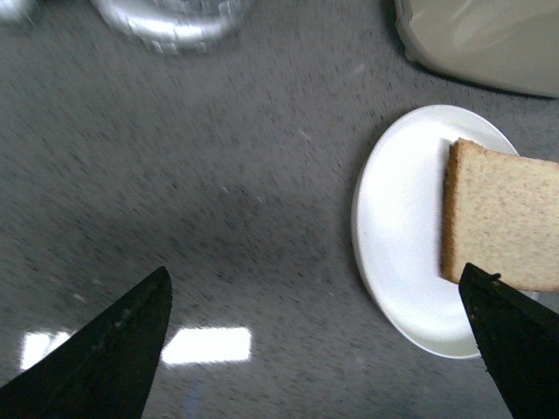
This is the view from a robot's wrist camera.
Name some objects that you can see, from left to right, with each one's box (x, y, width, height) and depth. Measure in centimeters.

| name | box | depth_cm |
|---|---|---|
| white plate | [352, 105, 165, 254] | 24.8 |
| bread slice | [441, 139, 118, 152] | 26.1 |

